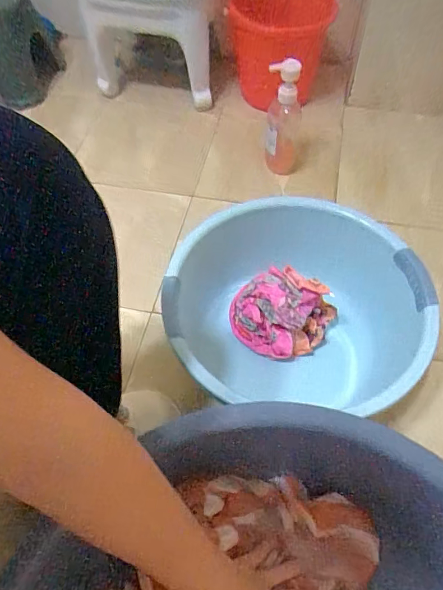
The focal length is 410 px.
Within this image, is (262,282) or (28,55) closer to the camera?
(262,282)

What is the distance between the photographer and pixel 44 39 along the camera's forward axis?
1092 mm

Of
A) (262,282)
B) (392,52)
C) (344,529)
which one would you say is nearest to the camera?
(344,529)

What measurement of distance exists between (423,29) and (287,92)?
427 mm

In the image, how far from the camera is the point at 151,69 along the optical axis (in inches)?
43.78

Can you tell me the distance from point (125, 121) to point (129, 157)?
0.366ft

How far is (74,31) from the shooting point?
41.87 inches

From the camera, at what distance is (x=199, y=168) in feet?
3.67

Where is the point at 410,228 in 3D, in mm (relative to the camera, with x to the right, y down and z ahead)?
(385, -133, 842)

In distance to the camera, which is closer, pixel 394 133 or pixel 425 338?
pixel 425 338

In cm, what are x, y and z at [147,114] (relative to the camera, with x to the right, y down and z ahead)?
(-18.2, -44.5, 104.7)

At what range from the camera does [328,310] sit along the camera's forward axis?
65.8cm

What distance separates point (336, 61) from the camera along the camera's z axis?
117.7cm

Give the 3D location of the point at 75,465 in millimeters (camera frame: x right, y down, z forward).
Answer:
(-92, 109, 256)

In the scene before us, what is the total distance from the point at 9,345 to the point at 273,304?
0.42m

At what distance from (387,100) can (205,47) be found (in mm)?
488

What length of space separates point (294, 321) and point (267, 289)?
0.06m

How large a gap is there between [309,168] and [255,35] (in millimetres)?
290

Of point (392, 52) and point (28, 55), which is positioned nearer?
point (392, 52)

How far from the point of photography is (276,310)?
0.60 meters

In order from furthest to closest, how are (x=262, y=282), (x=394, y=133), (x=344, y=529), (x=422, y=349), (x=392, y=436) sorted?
(x=394, y=133)
(x=262, y=282)
(x=422, y=349)
(x=344, y=529)
(x=392, y=436)

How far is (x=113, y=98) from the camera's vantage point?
1060 millimetres

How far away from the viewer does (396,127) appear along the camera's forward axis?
90.1 centimetres
